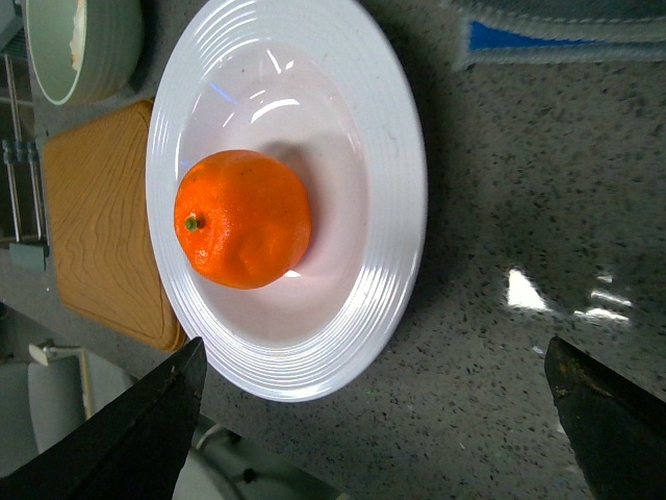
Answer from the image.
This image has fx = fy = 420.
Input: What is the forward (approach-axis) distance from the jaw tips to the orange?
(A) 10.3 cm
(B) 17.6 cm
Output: (A) 10.3 cm
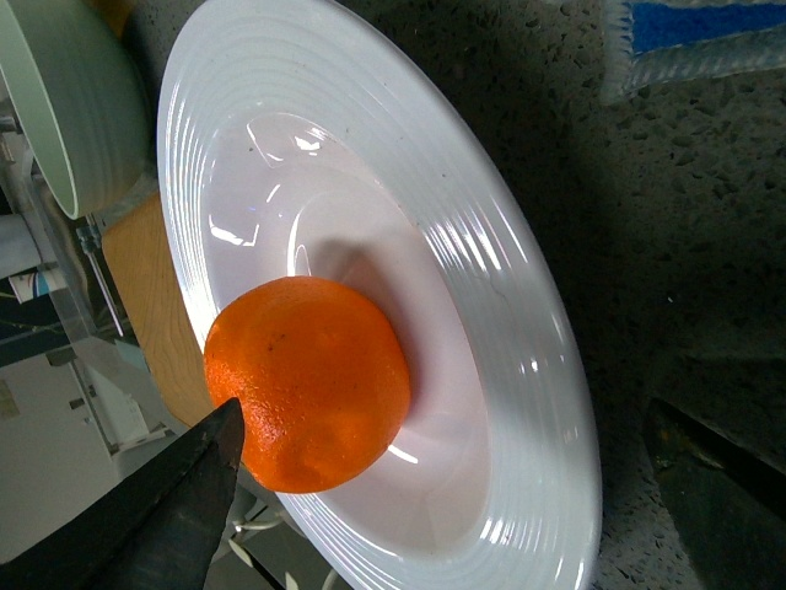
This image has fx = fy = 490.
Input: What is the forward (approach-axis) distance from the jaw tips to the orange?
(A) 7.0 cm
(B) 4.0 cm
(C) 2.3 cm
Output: (B) 4.0 cm
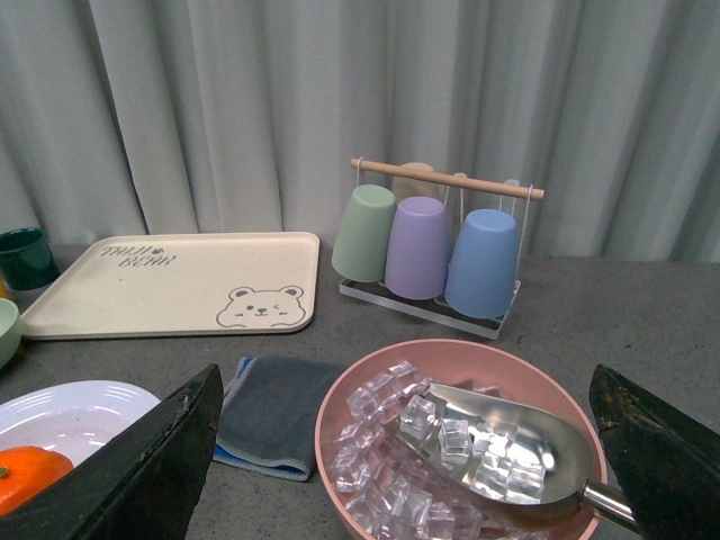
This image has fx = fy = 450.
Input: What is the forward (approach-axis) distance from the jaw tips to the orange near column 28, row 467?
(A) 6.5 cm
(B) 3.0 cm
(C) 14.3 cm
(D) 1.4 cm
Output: (C) 14.3 cm
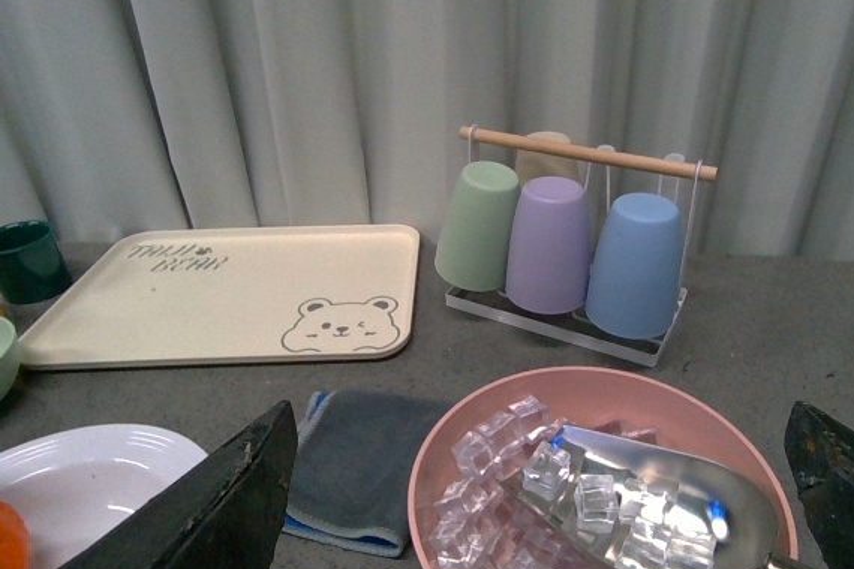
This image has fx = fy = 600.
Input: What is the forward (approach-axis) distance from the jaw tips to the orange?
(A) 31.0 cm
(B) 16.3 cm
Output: (B) 16.3 cm
